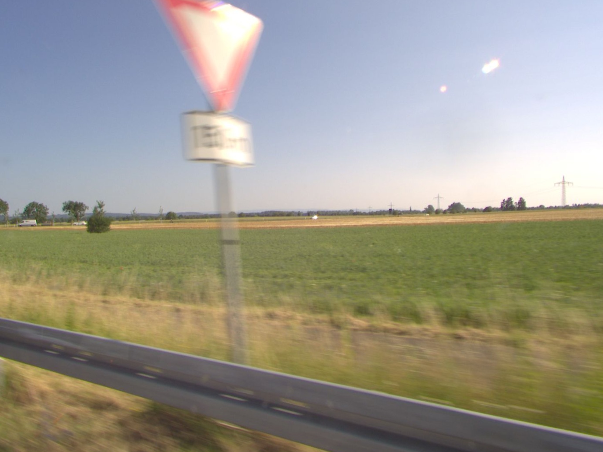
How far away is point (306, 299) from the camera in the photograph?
12021 millimetres

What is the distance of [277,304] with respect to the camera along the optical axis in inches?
462

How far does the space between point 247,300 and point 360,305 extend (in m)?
3.31

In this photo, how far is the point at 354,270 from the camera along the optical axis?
58.2 feet

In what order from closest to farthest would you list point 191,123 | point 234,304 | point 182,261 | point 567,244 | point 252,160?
1. point 191,123
2. point 252,160
3. point 234,304
4. point 182,261
5. point 567,244

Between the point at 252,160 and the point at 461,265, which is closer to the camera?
the point at 252,160

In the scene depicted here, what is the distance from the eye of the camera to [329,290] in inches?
518

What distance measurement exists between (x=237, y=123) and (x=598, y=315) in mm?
9307

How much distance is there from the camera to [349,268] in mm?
18239

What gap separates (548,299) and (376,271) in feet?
22.2

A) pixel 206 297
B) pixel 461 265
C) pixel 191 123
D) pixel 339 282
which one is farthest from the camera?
pixel 461 265

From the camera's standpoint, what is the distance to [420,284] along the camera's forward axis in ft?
46.3

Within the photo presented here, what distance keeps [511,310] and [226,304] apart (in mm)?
7358

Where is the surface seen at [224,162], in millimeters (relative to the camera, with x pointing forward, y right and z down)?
(2773, -509, -402)

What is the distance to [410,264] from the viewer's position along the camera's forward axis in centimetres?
1995

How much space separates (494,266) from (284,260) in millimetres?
10308

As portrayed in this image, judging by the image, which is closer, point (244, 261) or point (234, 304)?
point (234, 304)

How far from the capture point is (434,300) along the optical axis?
1111 centimetres

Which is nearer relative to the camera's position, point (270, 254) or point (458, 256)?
point (458, 256)

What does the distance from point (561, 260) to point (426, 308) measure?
12.1 m

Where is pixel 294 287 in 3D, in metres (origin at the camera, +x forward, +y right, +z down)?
(15.01, -0.28, 2.07)

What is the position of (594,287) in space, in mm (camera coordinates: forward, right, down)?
(12887, 8324, 1686)

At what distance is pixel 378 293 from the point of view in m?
12.5
